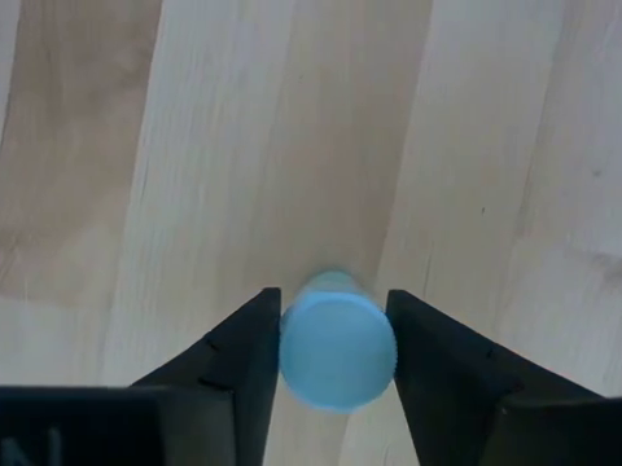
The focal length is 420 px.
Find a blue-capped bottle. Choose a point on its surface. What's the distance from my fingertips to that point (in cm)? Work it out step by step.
Where the fingertips would meet: pixel (337, 310), depth ≈ 11.0 cm
Blue-capped bottle: pixel (333, 352), depth ≈ 9.0 cm
Forward = object depth − fingertip depth = 9.0 − 11.0 = -2.0 cm
Right of the fingertips ≈ -0.2 cm
Down from the fingertips ≈ 0.6 cm
Total distance = √(forward² + right² + down²) = √((-2.0)² + (-0.2)² + 0.6²) = 2.1 cm
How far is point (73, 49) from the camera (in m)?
0.144
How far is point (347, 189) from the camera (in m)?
0.150
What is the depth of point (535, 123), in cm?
15.1
